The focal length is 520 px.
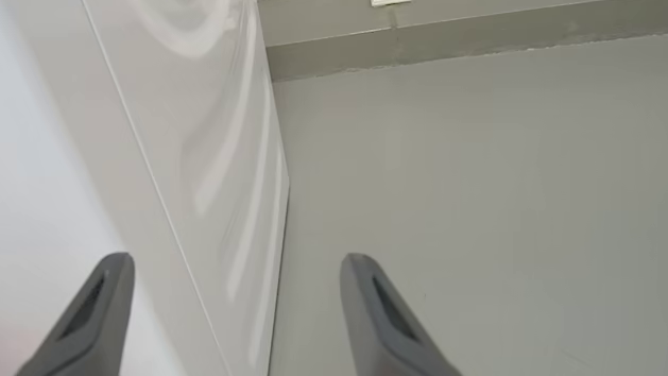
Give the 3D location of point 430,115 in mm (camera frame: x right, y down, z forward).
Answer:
(156, -119, 940)

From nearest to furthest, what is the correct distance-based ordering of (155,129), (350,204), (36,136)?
1. (36,136)
2. (155,129)
3. (350,204)

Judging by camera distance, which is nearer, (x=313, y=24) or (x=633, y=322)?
(x=633, y=322)

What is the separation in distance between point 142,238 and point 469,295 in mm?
459

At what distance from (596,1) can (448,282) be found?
2.161 ft

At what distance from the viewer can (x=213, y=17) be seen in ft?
1.407

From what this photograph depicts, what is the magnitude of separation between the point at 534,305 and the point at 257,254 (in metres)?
0.307

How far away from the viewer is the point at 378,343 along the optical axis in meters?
0.086

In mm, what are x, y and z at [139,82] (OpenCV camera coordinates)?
(-102, -57, 267)

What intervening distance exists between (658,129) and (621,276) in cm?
30.9

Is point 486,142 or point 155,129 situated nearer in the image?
point 155,129

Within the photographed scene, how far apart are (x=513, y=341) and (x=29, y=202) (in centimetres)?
50.7

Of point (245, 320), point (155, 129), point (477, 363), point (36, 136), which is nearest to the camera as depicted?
point (36, 136)

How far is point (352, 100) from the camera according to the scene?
3.306 ft

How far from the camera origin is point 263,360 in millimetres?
527

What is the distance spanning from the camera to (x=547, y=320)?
23.38 inches

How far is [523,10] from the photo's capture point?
104.5 centimetres

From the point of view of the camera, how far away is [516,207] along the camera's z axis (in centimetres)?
73.8

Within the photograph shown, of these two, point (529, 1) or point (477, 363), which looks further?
point (529, 1)

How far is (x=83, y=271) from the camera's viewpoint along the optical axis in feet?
0.788

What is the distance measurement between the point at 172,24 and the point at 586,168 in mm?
639

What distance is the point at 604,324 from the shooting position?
0.585m

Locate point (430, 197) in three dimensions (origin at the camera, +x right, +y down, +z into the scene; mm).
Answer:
(130, 15, 773)
